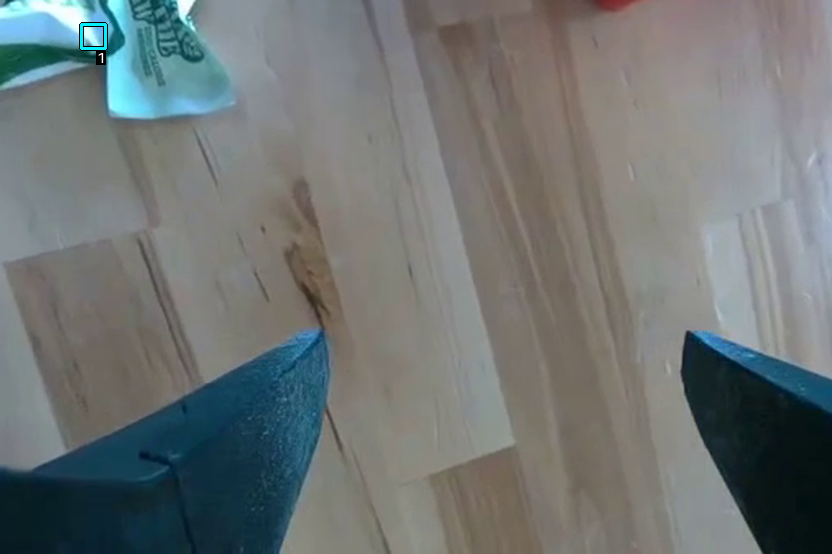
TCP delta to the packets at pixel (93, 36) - Left by 4.5 in, up by 2.5 in, forward by 2.6 in
